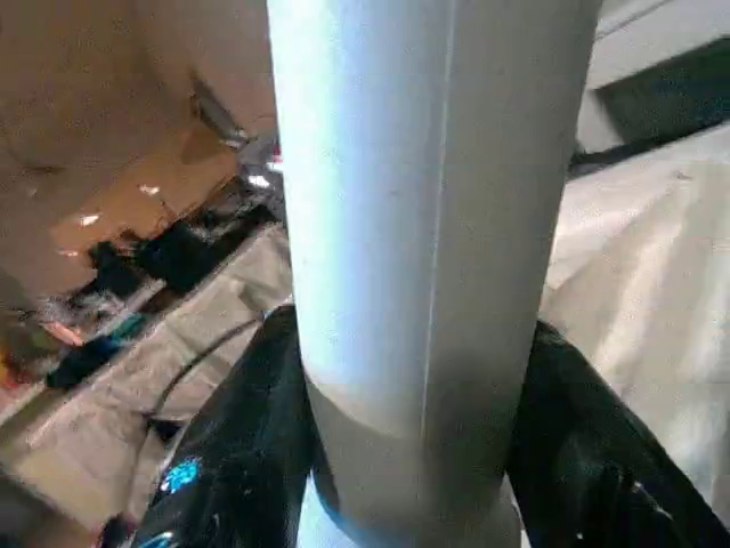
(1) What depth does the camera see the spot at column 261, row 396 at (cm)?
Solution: 6.3 cm
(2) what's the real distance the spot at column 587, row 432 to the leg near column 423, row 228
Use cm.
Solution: 3.5 cm
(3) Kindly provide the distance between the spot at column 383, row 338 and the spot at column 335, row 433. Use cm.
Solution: 2.0 cm
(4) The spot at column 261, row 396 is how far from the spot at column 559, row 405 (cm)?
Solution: 4.3 cm
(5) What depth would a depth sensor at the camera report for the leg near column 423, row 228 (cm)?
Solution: 5.3 cm
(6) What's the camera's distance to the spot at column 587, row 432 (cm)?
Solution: 6.0 cm
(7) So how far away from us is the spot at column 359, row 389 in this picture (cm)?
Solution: 6.4 cm
